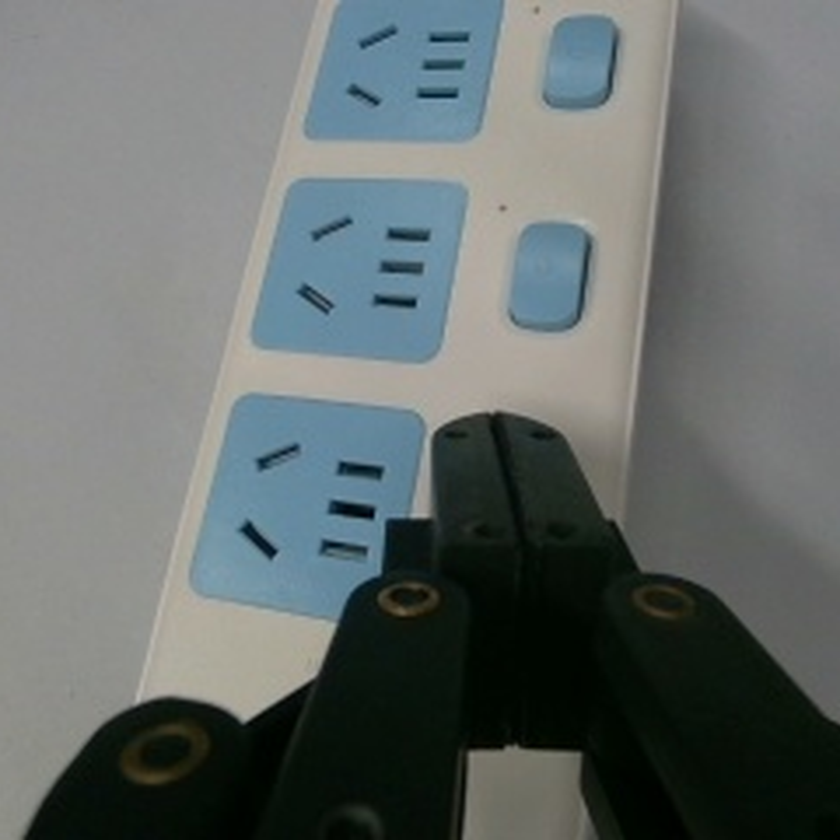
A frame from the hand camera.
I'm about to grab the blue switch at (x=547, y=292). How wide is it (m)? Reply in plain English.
The width of the blue switch at (x=547, y=292) is 0.011 metres.
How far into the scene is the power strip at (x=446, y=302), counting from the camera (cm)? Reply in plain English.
From where the picture was taken, the power strip at (x=446, y=302) is about 12.6 centimetres away.
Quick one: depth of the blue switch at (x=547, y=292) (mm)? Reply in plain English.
Measured from the camera, the blue switch at (x=547, y=292) is 121 millimetres away.
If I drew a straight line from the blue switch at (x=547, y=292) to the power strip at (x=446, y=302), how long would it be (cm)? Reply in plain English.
The straight-line distance between the blue switch at (x=547, y=292) and the power strip at (x=446, y=302) is 1.7 centimetres.
